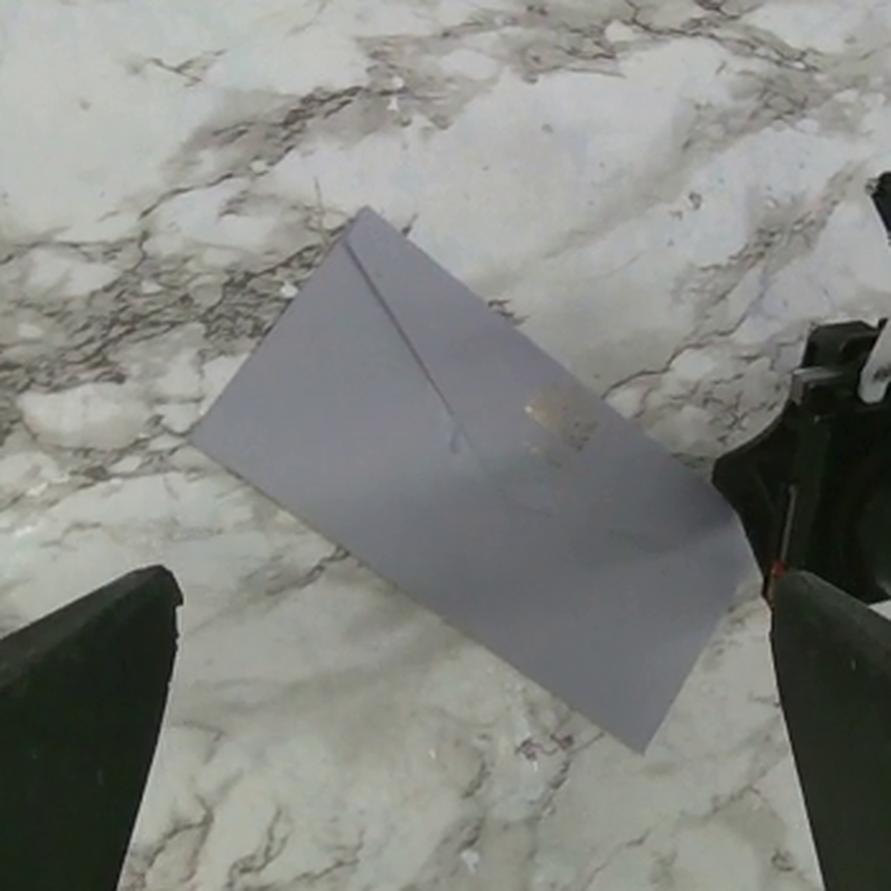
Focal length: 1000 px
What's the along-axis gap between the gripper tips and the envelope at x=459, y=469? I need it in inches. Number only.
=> 6.5
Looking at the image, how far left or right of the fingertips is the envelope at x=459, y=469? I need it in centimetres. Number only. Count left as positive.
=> 1.6
